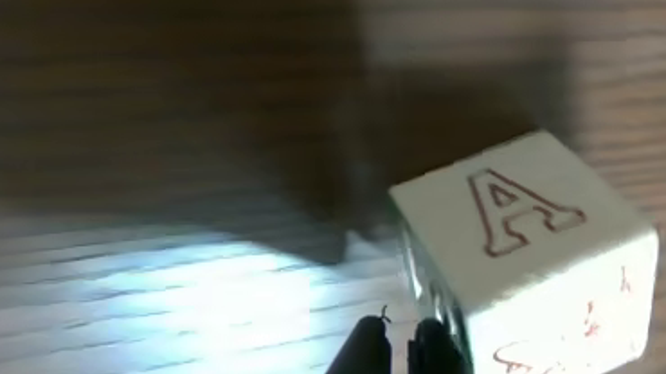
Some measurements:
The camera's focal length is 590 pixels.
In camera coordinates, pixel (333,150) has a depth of 9.3 centimeters.
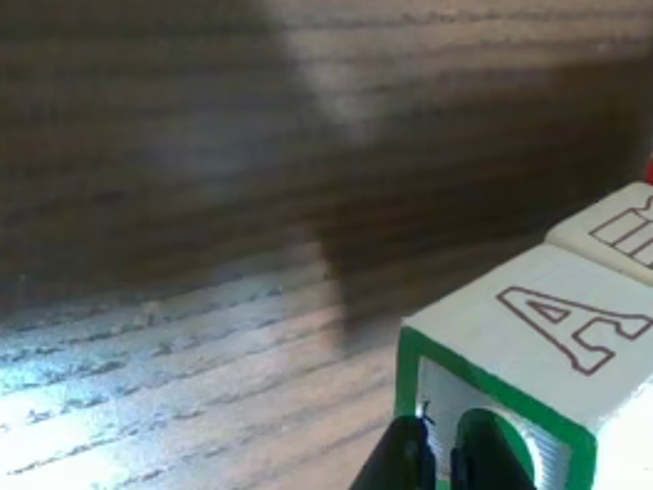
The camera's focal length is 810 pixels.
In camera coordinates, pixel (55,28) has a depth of 8.4 centimeters.
